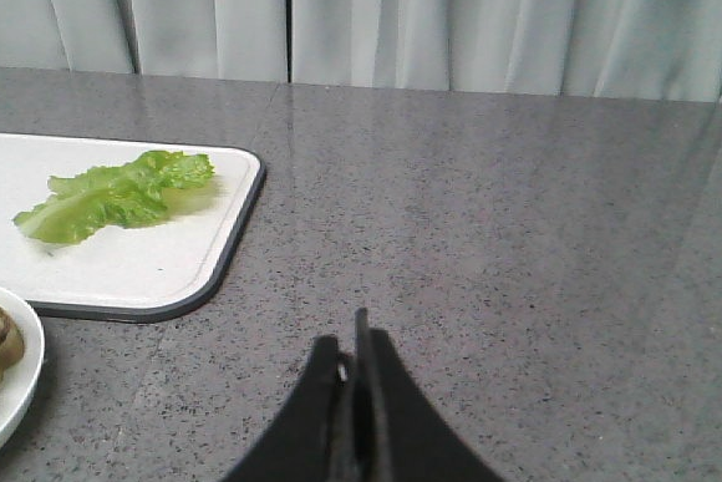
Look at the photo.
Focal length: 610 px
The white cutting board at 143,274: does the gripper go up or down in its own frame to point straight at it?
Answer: Shift down.
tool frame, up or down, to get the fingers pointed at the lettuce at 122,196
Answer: Move the gripper down.
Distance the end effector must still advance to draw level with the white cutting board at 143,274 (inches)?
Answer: About 11.3 in along the axis.
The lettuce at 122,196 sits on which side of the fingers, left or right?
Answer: It's left for the lettuce at 122,196.
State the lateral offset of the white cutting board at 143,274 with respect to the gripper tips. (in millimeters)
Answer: My estimate is 142 mm to the left.
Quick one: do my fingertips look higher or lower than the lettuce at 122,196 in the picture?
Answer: In the picture, the fingertips appear lower than the lettuce at 122,196.
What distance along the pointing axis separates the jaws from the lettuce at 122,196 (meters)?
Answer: Roughly 0.361 m ahead of the tips.
